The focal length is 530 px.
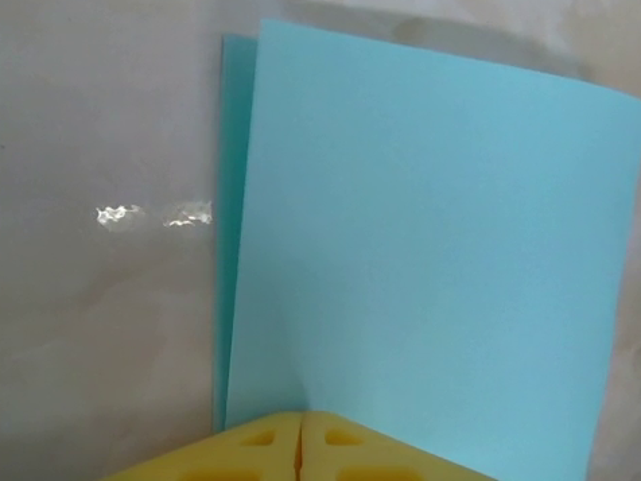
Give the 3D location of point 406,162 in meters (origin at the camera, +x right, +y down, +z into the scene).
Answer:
(0.016, -0.014, 0.098)

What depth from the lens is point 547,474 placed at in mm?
133

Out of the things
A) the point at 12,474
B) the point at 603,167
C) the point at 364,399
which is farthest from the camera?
the point at 603,167

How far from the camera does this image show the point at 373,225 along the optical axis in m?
0.096

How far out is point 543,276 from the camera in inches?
4.86

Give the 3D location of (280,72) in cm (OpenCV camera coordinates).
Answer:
(-0.6, -2.7, 8.4)

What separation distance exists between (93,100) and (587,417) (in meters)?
0.139

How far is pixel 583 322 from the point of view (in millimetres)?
135

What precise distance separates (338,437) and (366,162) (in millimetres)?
46

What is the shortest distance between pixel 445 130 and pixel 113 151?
61 millimetres

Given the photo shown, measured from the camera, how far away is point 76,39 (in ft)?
0.225

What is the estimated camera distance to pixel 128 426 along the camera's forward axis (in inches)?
3.05

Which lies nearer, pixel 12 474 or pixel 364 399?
pixel 12 474

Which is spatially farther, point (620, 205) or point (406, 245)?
point (620, 205)

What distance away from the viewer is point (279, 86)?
0.275 ft

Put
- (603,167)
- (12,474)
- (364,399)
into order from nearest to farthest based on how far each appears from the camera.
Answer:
1. (12,474)
2. (364,399)
3. (603,167)

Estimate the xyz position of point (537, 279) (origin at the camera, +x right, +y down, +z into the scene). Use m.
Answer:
(0.049, 0.009, 0.123)

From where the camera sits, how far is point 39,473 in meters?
0.071

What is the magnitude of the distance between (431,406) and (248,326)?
0.148 ft

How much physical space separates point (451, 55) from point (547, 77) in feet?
0.092

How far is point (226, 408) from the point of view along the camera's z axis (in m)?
0.086

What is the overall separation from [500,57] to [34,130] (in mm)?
90

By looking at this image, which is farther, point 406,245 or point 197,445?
point 406,245
